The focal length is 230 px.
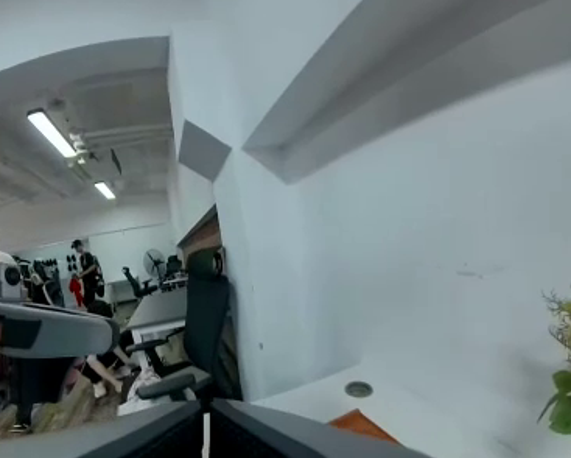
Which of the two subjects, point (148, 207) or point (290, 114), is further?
point (148, 207)

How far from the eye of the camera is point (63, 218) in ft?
12.59

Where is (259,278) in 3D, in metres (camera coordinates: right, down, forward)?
(-0.090, 0.173, 0.828)

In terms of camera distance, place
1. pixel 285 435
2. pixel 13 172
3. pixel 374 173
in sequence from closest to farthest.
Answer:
pixel 285 435, pixel 374 173, pixel 13 172

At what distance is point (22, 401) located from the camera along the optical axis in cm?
7.4

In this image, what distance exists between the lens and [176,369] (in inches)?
43.45

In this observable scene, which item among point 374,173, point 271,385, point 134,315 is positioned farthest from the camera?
point 134,315

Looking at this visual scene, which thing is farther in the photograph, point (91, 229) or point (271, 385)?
point (91, 229)

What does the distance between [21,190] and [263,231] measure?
633.8cm

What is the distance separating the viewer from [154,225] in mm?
4762

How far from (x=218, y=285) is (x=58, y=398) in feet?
3.13

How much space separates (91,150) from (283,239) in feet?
10.79

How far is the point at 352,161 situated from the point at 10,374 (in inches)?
28.78

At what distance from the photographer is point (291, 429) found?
69mm

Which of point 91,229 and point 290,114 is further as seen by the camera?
point 91,229

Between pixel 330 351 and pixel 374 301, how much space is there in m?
0.29

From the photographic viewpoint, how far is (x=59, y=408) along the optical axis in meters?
0.97

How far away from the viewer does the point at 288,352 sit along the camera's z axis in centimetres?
84.7

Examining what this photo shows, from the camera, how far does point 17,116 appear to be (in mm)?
1774

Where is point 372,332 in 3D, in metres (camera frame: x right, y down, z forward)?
(0.245, 0.262, 0.602)

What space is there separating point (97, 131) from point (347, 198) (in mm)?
3158

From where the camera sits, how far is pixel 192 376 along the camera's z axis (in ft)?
2.56

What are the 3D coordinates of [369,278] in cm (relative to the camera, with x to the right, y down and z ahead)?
(22.0, 11.9, 61.5)
